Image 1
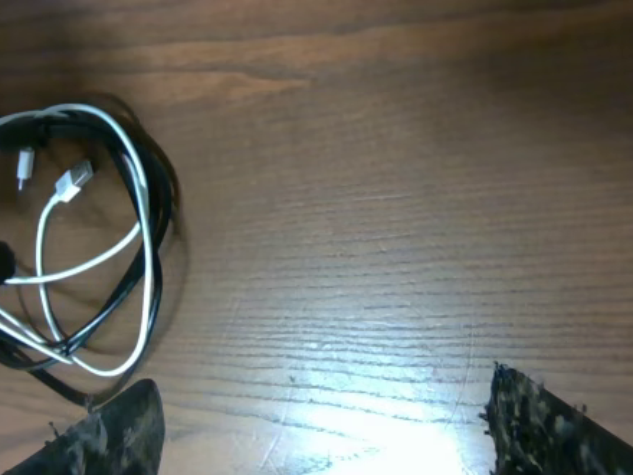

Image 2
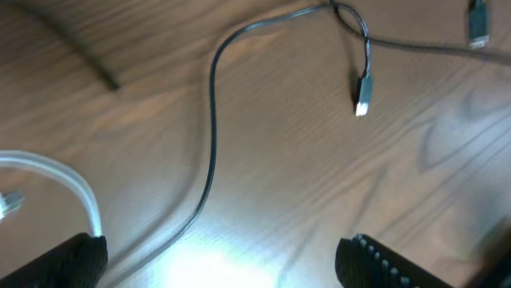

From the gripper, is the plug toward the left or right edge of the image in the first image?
left
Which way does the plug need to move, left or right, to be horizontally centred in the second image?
left
